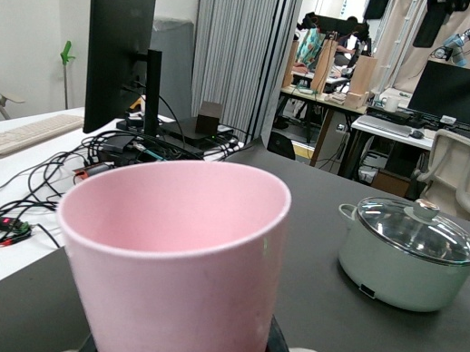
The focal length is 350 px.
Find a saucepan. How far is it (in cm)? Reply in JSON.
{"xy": [407, 257], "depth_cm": 62.7}
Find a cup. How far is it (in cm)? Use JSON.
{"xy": [174, 241], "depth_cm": 14.0}
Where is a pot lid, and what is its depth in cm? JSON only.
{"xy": [412, 226], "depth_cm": 69.4}
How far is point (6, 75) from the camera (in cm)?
216.0
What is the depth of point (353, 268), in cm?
72.3
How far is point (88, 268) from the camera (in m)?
0.081
